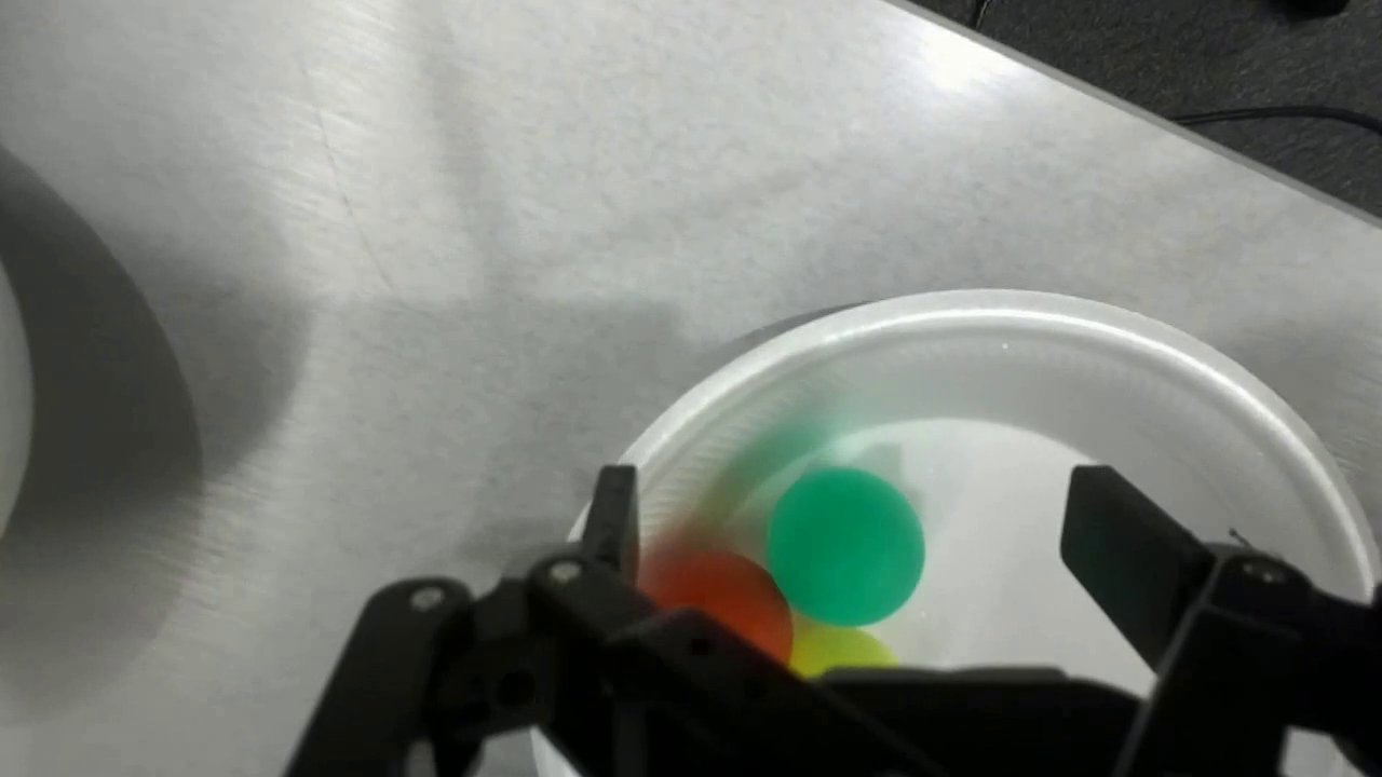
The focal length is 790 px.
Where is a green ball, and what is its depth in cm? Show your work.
Pixel: (847, 546)
Opposite edges: (845, 468), (845, 625)
Span in pixels = 625 − 468 = 157 px
Actual span ≈ 3.9 cm
Depth = focal length × actual span ÷ span in pixels = 790 × 3.9 ÷ 157 = 19.6 cm
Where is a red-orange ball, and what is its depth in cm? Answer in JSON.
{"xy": [713, 581], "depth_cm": 19.6}
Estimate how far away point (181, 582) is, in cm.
22.7
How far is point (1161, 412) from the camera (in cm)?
19.8
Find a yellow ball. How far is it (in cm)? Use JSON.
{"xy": [827, 645], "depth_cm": 21.1}
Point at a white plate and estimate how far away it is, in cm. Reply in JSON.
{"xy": [952, 390], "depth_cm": 20.5}
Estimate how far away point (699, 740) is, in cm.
8.3
